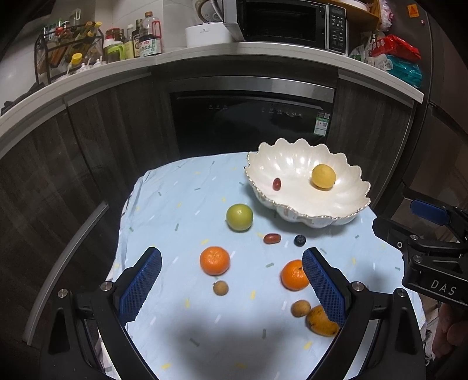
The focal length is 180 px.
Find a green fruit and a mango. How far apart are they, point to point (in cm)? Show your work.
Green fruit: pixel (239, 217), depth ≈ 30.5 cm
Mango: pixel (320, 320), depth ≈ 17.3 cm
Difference in the image plane ≈ 16.2 cm
Depth difference = 30.5 - 17.3 = 13.2 cm
Straight-line distance = √(difference in the image plane² + depth difference²) = √(16.2² + 13.2²) = 20.9 cm
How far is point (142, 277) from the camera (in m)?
0.080
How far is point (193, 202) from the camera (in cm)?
38.1
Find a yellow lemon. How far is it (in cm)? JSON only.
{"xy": [323, 176], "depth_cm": 37.2}
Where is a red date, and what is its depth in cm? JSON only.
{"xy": [276, 184], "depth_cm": 39.0}
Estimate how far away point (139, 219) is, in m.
0.339
